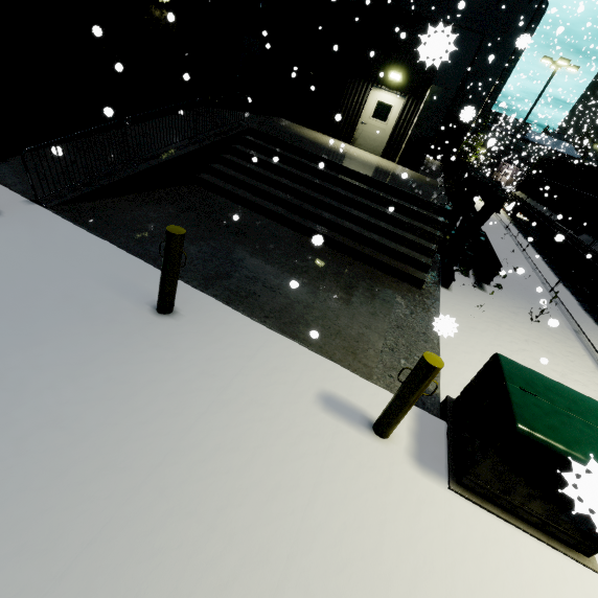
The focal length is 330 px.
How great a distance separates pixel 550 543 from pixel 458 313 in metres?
5.03

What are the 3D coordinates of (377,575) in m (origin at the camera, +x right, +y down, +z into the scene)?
(0.61, 2.16, 2.61)

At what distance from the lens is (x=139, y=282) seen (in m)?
4.61

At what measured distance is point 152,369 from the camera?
11.5 feet

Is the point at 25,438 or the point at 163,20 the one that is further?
the point at 163,20

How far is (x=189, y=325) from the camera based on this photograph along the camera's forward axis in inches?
167

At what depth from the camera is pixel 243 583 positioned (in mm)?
2286

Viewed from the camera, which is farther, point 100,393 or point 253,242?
point 253,242

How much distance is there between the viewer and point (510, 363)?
13.1 ft

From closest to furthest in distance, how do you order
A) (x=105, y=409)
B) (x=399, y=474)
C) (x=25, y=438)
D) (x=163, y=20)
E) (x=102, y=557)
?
1. (x=102, y=557)
2. (x=25, y=438)
3. (x=105, y=409)
4. (x=399, y=474)
5. (x=163, y=20)

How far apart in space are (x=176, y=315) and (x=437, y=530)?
3654 mm

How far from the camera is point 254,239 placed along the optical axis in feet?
23.7

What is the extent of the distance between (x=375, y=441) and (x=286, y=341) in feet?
5.55

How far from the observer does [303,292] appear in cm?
605

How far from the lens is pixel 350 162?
10835mm

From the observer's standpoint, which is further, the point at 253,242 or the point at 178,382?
the point at 253,242

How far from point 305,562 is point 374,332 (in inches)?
145

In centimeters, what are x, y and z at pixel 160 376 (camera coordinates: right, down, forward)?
(-146, 82, 346)

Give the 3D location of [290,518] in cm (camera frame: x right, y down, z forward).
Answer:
(-8, 181, 274)

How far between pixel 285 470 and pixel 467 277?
9095mm

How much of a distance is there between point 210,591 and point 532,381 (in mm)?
3710

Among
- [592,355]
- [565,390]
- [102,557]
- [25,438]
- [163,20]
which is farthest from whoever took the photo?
[163,20]

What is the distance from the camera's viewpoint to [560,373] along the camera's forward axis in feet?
22.7
